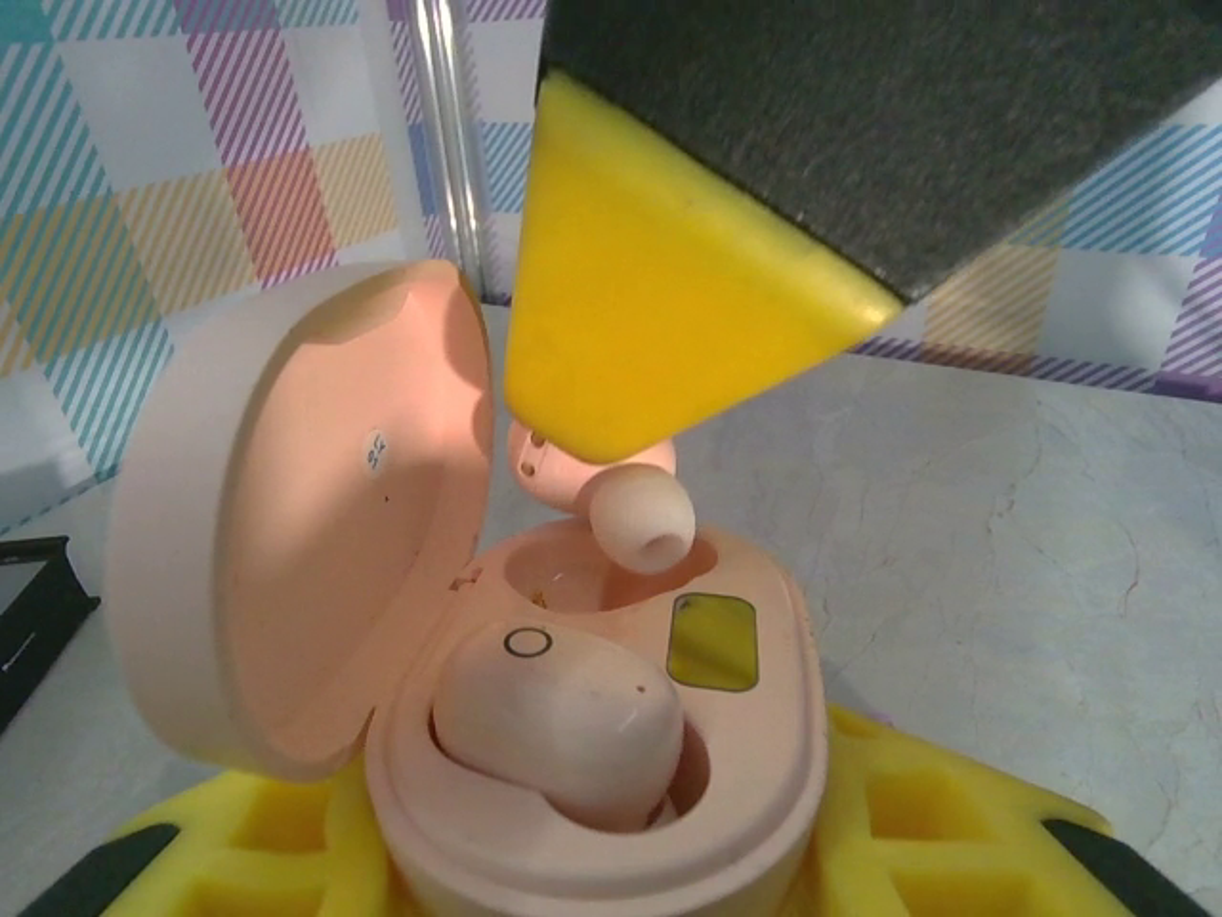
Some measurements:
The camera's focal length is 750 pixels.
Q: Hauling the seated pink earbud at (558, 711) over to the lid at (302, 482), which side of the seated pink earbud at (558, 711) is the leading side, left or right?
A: left
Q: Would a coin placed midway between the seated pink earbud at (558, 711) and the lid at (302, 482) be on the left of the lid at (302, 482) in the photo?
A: no
